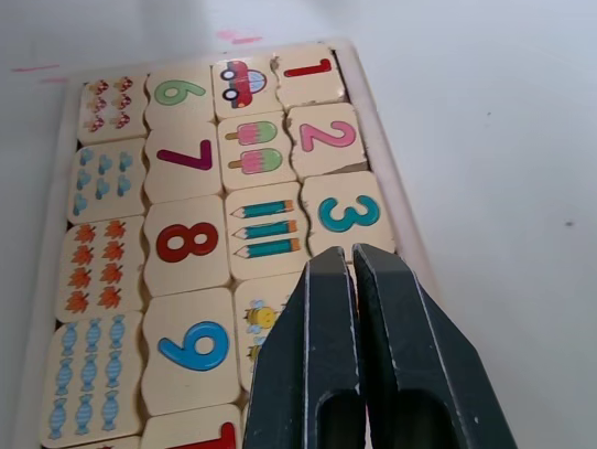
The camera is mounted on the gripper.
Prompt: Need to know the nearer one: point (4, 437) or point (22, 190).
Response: Point (4, 437)

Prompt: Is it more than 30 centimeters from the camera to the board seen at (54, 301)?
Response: No

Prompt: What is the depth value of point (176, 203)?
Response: Approximately 15.5 centimeters

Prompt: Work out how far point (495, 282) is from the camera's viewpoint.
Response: Approximately 13.7 centimeters

